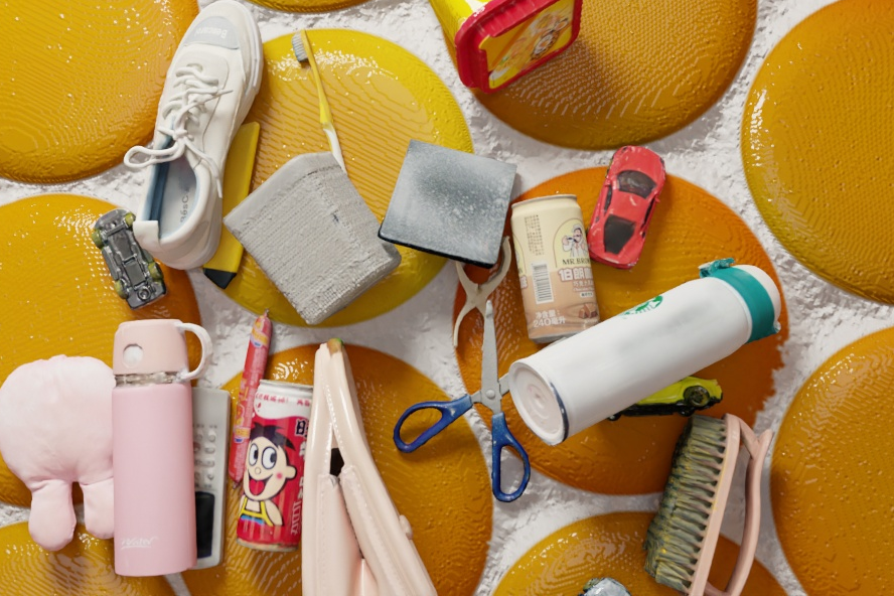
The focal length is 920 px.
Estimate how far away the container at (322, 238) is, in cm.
76.2
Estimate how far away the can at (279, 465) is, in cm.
76.4
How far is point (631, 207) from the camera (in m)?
0.761
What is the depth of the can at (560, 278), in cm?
76.0
